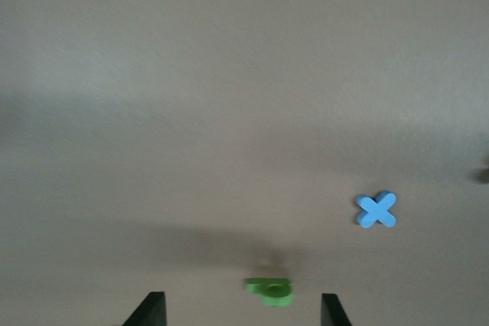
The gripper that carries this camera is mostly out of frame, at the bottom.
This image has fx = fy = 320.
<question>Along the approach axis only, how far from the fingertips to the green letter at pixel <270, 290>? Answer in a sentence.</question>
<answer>The forward offset of the green letter at pixel <270, 290> from the gripper's fingertips along the gripper's pointing direction is 2.3 in.</answer>
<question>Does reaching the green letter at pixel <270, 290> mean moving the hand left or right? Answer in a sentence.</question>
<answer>To grasp the green letter at pixel <270, 290>, the jaws have to slide right.</answer>
